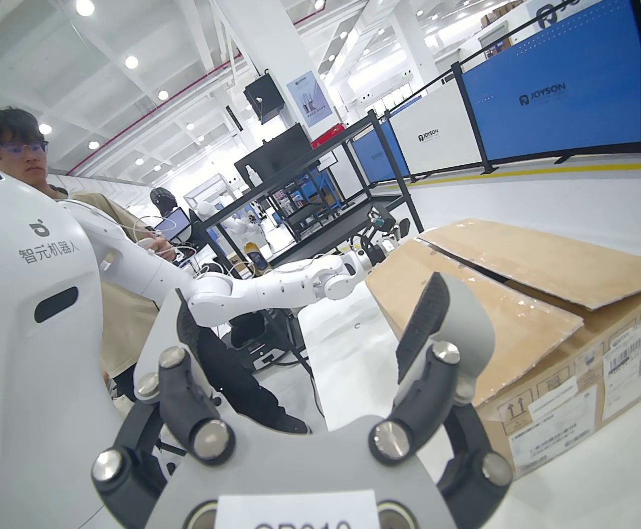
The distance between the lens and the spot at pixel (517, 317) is 22.4 centimetres.
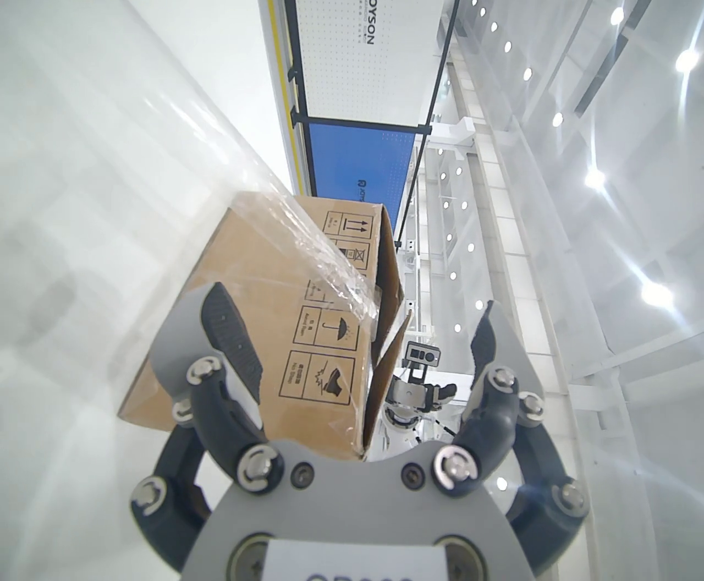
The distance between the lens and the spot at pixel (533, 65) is 507.0 centimetres.
